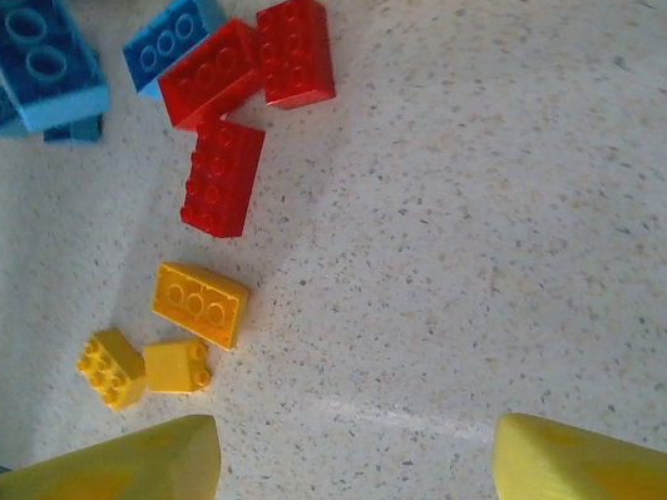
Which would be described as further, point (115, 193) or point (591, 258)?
point (115, 193)

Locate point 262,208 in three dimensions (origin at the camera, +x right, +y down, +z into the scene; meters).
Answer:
(-0.041, -0.024, 0.285)

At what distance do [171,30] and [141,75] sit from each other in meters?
0.03

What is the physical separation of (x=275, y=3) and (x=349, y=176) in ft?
0.35

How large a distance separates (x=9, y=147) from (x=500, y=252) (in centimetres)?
39.3

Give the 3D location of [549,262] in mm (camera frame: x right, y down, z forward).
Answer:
(95, 6, 213)

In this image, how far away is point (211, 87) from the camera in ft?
0.89

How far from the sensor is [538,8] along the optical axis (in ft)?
0.68

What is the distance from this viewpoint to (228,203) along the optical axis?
0.900ft

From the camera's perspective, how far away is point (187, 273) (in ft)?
0.95

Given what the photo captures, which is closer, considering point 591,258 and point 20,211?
point 591,258

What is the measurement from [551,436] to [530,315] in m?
0.15

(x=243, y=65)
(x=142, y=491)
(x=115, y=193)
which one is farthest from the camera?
(x=115, y=193)

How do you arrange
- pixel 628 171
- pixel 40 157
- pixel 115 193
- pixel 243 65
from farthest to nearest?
pixel 40 157 → pixel 115 193 → pixel 243 65 → pixel 628 171

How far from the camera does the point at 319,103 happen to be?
0.861ft

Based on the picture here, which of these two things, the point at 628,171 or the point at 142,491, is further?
the point at 628,171

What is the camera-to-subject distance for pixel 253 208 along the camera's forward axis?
0.29 metres

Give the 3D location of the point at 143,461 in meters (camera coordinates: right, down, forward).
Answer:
(-0.028, 0.031, 0.071)

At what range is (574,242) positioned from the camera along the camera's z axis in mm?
208

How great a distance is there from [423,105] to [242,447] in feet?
0.75

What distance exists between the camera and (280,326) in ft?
0.94

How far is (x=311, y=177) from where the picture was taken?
26.8 cm

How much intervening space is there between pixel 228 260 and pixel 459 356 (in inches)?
5.81
